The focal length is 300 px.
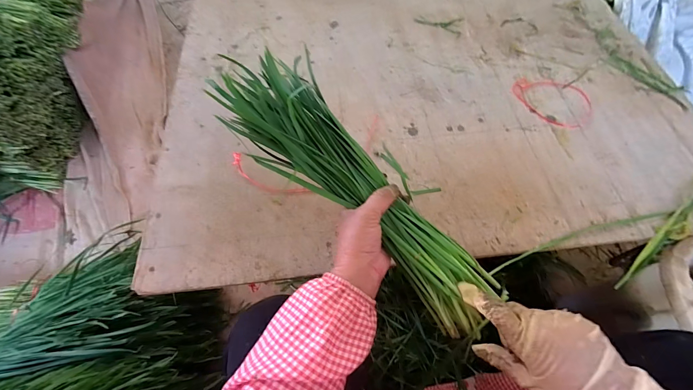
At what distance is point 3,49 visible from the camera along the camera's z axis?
2.361 ft

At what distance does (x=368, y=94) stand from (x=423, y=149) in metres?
0.15

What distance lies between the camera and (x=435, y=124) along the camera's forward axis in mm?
513

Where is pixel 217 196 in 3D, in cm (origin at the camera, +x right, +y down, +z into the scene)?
(-19.5, 0.3, 45.3)

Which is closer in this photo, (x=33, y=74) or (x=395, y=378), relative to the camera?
(x=395, y=378)

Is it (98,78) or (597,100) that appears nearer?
(597,100)

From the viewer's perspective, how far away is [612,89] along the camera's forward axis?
534 mm

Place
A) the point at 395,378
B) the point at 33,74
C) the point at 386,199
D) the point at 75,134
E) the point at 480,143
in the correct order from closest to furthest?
the point at 386,199, the point at 480,143, the point at 395,378, the point at 33,74, the point at 75,134

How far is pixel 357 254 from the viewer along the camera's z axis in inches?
12.01

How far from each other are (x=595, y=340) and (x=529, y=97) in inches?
16.82

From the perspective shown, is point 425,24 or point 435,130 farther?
point 425,24

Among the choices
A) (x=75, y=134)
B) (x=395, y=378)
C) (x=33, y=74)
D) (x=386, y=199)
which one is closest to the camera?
(x=386, y=199)

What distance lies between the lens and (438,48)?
1.955 feet

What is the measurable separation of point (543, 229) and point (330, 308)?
1.102ft

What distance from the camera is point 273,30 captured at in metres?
0.63

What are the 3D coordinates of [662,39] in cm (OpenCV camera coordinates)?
(69.6, -34.3, 65.7)

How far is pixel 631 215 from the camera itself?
42.9cm

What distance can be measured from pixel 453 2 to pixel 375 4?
0.572 feet

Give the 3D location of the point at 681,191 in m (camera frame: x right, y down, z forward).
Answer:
(0.501, -0.006, 0.445)

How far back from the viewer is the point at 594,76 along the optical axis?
55.3 centimetres

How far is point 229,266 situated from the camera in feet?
1.33

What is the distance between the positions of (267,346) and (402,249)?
6.38 inches

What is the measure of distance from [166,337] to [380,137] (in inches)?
22.76
